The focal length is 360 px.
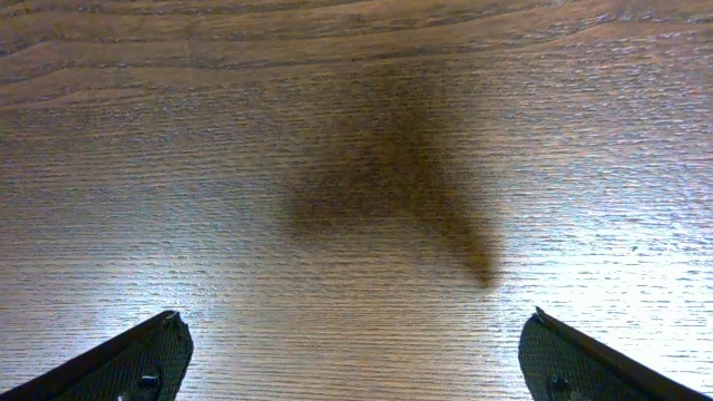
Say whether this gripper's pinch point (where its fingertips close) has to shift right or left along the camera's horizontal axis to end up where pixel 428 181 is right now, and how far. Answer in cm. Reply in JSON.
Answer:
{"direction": "right", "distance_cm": 2.2}

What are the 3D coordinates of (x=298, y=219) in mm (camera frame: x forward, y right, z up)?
(114, -17, -6)

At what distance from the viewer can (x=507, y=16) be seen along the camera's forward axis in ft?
0.297

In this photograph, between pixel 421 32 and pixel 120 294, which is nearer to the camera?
pixel 421 32

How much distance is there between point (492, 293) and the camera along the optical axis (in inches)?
4.39

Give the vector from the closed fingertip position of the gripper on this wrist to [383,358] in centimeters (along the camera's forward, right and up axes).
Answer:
(2.9, 1.1, -2.0)

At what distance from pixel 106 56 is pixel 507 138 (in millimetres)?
120

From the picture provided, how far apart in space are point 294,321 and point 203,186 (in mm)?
55

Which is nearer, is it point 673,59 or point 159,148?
point 673,59

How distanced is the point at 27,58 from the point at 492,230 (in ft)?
0.497

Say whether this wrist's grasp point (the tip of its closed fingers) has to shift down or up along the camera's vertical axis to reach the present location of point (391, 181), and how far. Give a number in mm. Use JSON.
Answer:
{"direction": "up", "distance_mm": 40}

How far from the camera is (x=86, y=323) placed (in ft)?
0.452

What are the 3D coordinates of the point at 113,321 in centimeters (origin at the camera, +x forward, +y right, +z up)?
(13.6, -9.1, -4.6)

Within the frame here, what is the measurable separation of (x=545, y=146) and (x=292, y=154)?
0.233ft

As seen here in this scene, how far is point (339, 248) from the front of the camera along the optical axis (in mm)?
114

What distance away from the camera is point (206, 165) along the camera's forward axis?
0.113m

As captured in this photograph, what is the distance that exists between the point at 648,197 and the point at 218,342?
0.473 ft

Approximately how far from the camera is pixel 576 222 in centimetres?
10.2

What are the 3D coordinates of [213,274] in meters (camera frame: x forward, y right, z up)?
(0.124, -0.048, -0.026)

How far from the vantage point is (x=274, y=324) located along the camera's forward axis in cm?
12.6

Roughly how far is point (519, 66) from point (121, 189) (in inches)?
4.99

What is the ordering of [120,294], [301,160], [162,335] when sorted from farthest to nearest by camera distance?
1. [120,294]
2. [301,160]
3. [162,335]

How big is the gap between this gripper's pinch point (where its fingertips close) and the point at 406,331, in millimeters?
32

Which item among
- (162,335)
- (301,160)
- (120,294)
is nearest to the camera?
(162,335)

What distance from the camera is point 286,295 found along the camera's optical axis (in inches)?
4.80

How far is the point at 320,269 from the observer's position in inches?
4.62

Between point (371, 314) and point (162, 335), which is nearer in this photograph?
point (162, 335)
